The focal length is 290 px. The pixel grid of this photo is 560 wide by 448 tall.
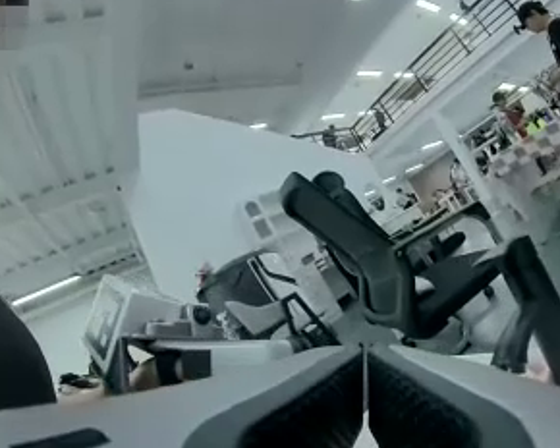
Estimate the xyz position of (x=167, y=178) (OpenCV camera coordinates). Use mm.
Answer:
(-1332, -511, 3474)

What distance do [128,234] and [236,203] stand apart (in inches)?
84.59

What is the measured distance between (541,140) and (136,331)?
206.8 centimetres

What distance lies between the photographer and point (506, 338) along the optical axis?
6.84 inches

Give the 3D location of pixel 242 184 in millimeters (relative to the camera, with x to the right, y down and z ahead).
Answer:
(-516, -529, 4030)

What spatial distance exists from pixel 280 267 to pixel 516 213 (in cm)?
196.1

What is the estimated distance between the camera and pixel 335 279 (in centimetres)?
377.9

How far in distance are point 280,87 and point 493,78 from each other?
505.5 cm

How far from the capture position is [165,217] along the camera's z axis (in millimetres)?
3165

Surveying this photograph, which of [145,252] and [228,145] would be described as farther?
[228,145]

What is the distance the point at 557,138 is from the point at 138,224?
3.473 m

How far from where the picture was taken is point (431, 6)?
4.850 metres

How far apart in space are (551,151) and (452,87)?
4.793m

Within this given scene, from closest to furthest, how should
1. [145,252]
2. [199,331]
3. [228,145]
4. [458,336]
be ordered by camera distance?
[199,331] → [458,336] → [145,252] → [228,145]

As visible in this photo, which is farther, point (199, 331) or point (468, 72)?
point (468, 72)

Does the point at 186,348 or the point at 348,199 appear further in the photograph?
the point at 348,199

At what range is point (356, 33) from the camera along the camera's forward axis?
234.40 inches

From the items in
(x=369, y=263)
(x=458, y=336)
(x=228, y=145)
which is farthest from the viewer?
(x=228, y=145)

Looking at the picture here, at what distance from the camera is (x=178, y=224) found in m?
3.248

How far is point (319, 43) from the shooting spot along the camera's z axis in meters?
6.200

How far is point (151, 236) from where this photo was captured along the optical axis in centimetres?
290.9

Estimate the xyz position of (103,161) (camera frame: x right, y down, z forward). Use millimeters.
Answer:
(-1866, -614, 2982)

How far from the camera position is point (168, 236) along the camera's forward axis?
305.5 centimetres
